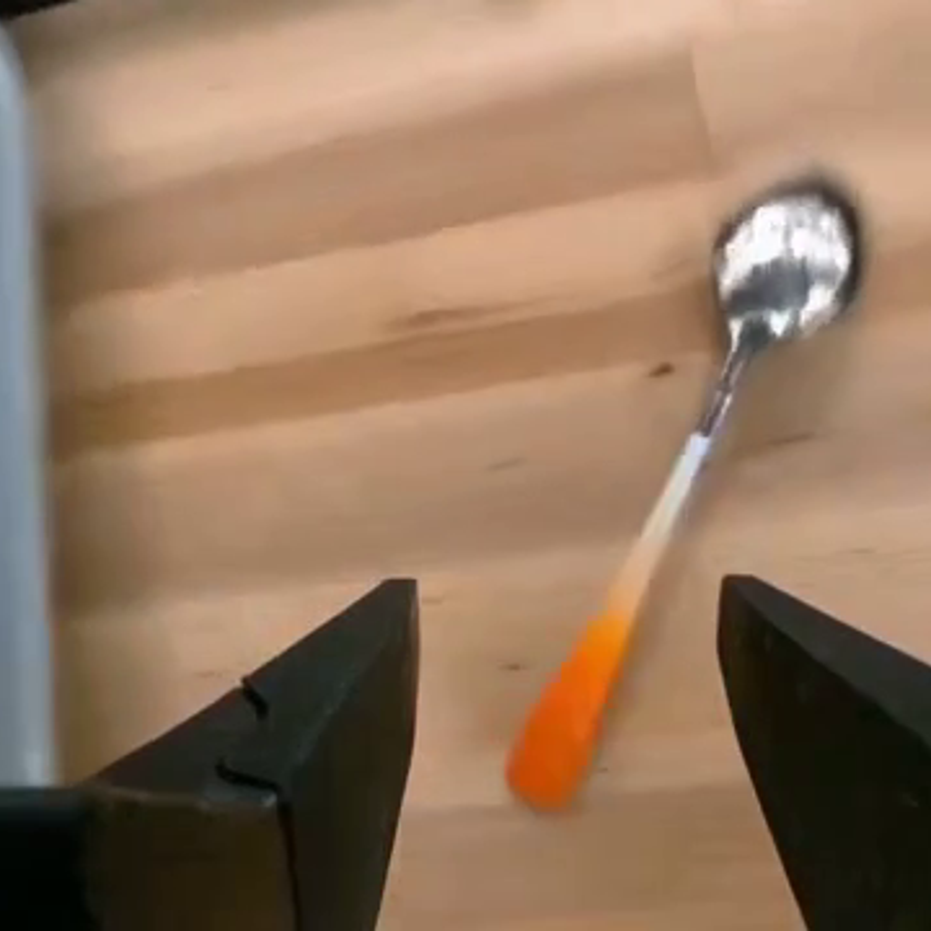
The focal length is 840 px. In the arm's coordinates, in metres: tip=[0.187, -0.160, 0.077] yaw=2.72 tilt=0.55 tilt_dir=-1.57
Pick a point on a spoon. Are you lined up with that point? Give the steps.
Spoon: pixel (621, 603)
Spot straight below the gripper: (640, 595)
Offset right in the image ~ -0.005 m
Offset up in the image ~ -0.002 m
Image right, in the arm's axes = (cos(yaw), sin(yaw)) = (cos(2.72), sin(2.72)) = (-0.912, 0.409)
Image up, in the arm's axes = (-sin(yaw), cos(yaw)) = (-0.409, -0.912)
Move = offset right * image right + offset up * image up = -0.005 * (-0.912, 0.409) + (-0.002) * (-0.409, -0.912) = (0.005, 0.000) m
New position = tip + move = (0.187, -0.160) + (0.005, 0.000) = (0.192, -0.160) m
Distance to move = sqrt(0.005**2 + 0.000**2) = 0.005 m
Lined up (within 0.02 m)? 0.005 < 0.02, so yes
